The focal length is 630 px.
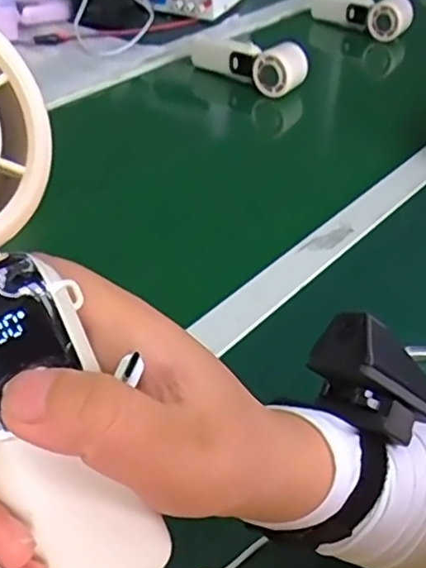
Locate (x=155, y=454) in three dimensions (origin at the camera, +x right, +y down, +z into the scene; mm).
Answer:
(-15, 44, 160)

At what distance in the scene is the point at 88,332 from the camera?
18.3cm

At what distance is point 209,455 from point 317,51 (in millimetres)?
1160

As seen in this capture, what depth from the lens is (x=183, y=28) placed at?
3.676 ft

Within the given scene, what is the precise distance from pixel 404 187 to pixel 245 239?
0.408m

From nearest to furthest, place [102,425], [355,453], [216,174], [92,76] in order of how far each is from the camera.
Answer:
1. [102,425]
2. [355,453]
3. [92,76]
4. [216,174]

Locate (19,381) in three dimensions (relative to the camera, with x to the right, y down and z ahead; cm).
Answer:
(-4.8, 2.4, 15.7)

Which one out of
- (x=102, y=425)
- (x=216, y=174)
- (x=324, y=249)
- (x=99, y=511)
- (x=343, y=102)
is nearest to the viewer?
(x=102, y=425)

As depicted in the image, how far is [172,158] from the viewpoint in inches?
43.19

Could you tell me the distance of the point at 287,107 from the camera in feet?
2.954

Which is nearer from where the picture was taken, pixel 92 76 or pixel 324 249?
pixel 324 249

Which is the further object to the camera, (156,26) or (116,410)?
(156,26)

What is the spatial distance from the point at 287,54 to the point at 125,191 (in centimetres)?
41.5

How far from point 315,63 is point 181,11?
0.268m

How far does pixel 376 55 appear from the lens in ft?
3.717

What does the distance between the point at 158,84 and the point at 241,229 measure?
0.319 m

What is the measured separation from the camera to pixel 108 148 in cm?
114.4

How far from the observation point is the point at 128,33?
3.518ft

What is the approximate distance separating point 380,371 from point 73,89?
74.9 centimetres

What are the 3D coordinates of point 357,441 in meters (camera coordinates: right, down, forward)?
(0.059, 0.064, 0.248)

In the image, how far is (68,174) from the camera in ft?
3.891

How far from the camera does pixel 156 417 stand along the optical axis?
16.1cm
